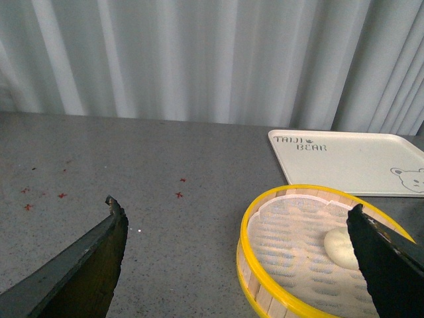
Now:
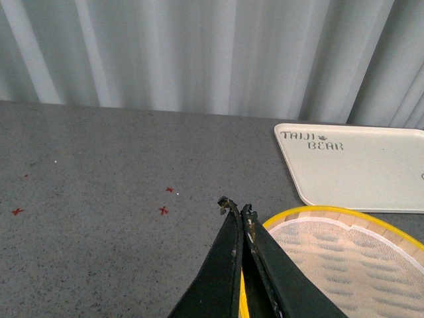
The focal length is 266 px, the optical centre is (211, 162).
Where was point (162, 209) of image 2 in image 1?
[178, 194]
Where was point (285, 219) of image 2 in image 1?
[276, 195]
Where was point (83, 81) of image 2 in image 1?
[104, 95]
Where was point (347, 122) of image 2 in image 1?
[331, 129]
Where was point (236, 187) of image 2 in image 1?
[237, 178]
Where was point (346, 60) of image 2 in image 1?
[327, 76]
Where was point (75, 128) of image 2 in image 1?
[98, 134]
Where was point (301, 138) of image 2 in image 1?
[291, 141]
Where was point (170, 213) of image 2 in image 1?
[184, 197]
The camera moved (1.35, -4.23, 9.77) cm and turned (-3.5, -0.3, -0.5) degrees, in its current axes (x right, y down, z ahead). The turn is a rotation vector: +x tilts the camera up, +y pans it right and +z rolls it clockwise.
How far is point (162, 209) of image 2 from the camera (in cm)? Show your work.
Match in image 1: (178, 194)
Lens distortion: small
Corrected for the turn = (178, 194) rotated by (3.5, 0.3, 0.5) degrees = (179, 177)
Parallax in y = 177 - 209 = -32 px
Pixels from centre = 177 - 162 = 15 px
Depth = (focal length * move down - pixels from centre * move ahead) / parallax = (266 * (-4.23) - 15 * 9.77) / (-32) = (-1125.18 - 146.55) / (-32) = -1271.73 / (-32) = 39.7 cm
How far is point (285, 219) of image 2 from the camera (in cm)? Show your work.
Match in image 1: (276, 195)
Lens distortion: small
Corrected for the turn = (276, 195) rotated by (3.5, 0.3, 0.5) degrees = (277, 179)
Parallax in y = 179 - 219 = -40 px
Pixels from centre = 179 - 162 = 17 px
Depth = (focal length * move down - pixels from centre * move ahead) / parallax = (266 * (-4.23) - 17 * 9.77) / (-40) = (-1125.18 - 166.09) / (-40) = -1291.27 / (-40) = 32.3 cm
